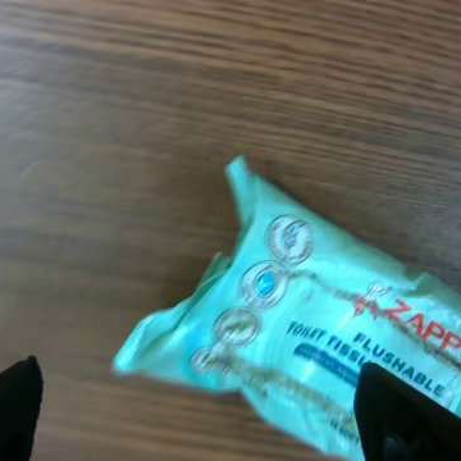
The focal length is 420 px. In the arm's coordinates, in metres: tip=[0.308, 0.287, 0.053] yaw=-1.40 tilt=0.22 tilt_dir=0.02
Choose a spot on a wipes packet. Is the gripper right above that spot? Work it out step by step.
Wipes packet: pixel (306, 307)
Where the gripper would land: (195, 321)
Gap right in the image ≈ 0.035 m
Gap up in the image ≈ 0.002 m
Image right, in the arm's axes = (cos(yaw), sin(yaw)) = (cos(-1.40), sin(-1.40)) = (0.170, -0.985)
Image up, in the arm's axes = (-sin(yaw), cos(yaw)) = (0.985, 0.170)
Move = gap right × image right + gap up × image up = 0.035 × (0.170, -0.985) + 0.002 × (0.985, 0.170) = (0.008, -0.034) m
Target = tip + move = (0.308, 0.287) + (0.008, -0.034) = (0.316, 0.253) m
Length of the move = √(0.008² + (-0.034)²) = 0.035 m
Lined up (within 0.02 m)? 0.035 ≥ 0.02, so no
